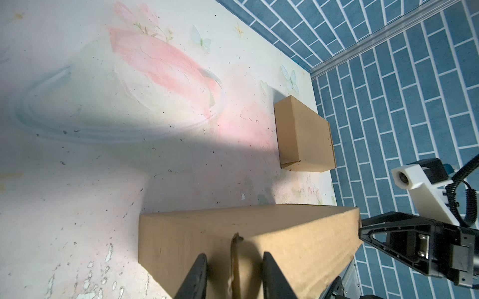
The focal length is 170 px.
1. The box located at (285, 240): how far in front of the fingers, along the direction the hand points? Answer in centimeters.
1.8 cm more.
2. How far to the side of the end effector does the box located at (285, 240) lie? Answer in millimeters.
37 mm right, roughly.
